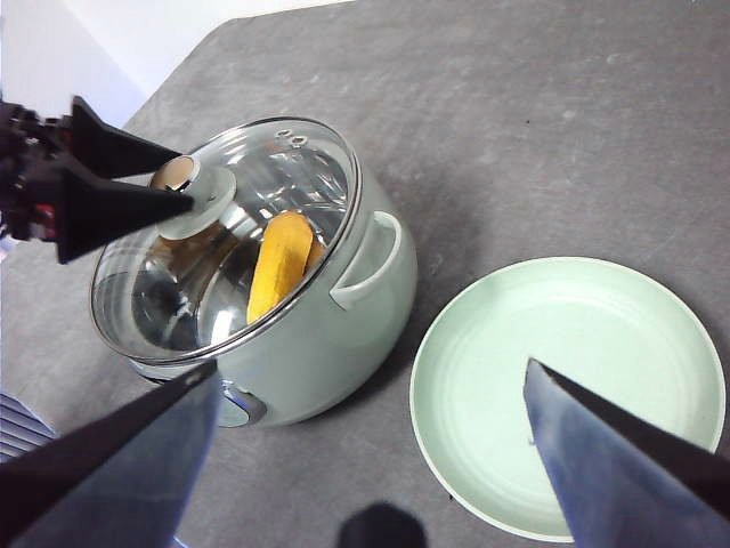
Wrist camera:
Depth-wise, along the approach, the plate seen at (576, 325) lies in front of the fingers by 8.9 inches.
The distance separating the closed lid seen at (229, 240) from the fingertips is 16.5 inches.
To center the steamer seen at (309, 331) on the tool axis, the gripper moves 1.7 inches to the left and 3.6 inches down.
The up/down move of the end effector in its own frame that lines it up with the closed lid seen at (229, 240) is 3.4 inches down.
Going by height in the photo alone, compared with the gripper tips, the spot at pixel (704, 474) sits lower.
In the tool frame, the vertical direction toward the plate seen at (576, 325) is down.
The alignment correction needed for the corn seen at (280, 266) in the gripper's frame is 3.2 inches to the left and 3.3 inches down.
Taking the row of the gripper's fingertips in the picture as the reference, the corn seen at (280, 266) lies above it.
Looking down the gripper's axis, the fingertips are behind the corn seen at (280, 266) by 11.8 inches.
